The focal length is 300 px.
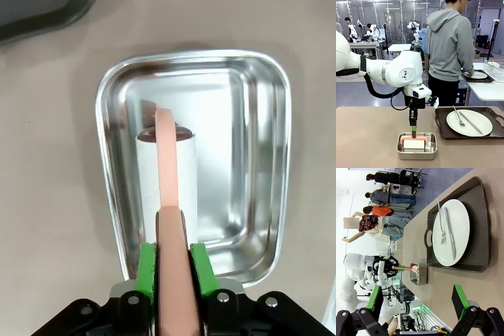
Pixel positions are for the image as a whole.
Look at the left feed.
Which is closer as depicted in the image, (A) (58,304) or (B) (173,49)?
(B) (173,49)

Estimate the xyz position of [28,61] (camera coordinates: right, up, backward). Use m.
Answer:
(-0.112, 0.087, -0.215)

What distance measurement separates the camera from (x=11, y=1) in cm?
19.4

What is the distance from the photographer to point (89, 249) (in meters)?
0.273

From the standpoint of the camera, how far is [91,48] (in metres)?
0.219

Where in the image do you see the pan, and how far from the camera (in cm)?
[105,144], 19.0 cm

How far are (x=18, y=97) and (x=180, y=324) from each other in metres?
0.211

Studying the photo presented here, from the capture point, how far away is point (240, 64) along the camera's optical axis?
0.211m

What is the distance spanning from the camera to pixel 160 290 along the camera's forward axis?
0.118 m

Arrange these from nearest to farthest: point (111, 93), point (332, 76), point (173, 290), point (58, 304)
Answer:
point (173, 290)
point (111, 93)
point (332, 76)
point (58, 304)

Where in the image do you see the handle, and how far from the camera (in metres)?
[170,185], 0.171 metres

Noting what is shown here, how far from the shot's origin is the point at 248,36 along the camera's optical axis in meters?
0.226

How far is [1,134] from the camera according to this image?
231mm

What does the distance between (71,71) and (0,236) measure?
171 millimetres

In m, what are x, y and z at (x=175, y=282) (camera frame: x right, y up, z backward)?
(0.003, -0.048, -0.119)

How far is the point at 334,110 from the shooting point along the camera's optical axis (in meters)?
0.254

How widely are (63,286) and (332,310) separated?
56.1cm

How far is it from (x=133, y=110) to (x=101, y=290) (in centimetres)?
18.4

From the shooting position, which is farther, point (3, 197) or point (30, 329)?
point (30, 329)
